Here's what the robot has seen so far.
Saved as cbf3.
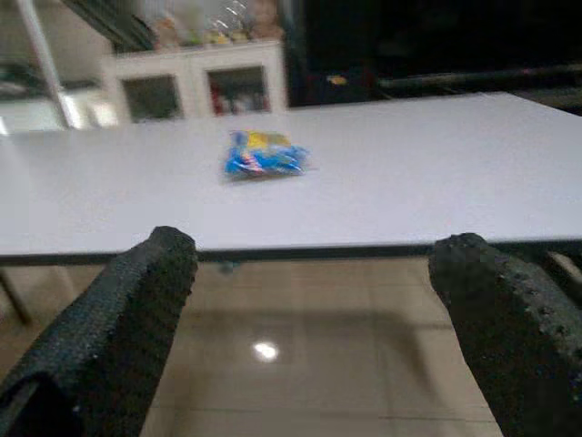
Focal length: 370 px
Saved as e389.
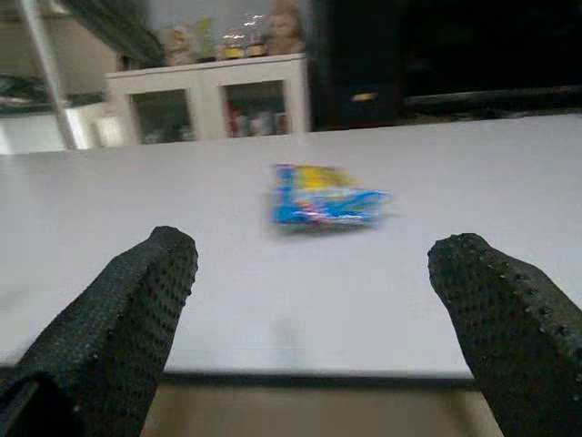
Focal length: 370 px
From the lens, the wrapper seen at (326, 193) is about 375 mm away.
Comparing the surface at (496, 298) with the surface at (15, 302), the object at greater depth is the surface at (15, 302).
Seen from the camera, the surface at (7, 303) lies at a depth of 299 mm.
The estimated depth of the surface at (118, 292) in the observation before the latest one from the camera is 67 mm.
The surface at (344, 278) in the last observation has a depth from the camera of 292 mm.
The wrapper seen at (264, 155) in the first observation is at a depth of 481 mm.
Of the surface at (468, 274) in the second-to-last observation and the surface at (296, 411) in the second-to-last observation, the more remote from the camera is the surface at (296, 411) in the second-to-last observation.
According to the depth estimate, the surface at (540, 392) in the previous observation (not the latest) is 64 mm from the camera.
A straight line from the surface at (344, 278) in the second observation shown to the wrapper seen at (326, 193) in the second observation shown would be 110 mm long.
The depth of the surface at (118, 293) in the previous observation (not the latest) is 67 mm.
